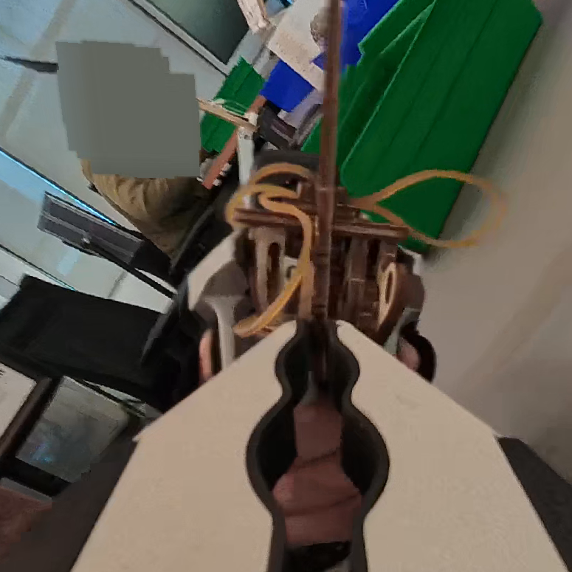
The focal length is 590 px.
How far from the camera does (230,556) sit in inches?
2.81

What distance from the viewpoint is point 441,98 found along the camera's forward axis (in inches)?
20.39

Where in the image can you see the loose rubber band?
[459, 201]

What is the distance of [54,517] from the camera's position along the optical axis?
7.9 centimetres

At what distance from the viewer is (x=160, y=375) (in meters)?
1.35

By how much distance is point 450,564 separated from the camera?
0.07 meters

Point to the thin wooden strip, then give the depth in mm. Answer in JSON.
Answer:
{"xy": [332, 63], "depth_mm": 146}
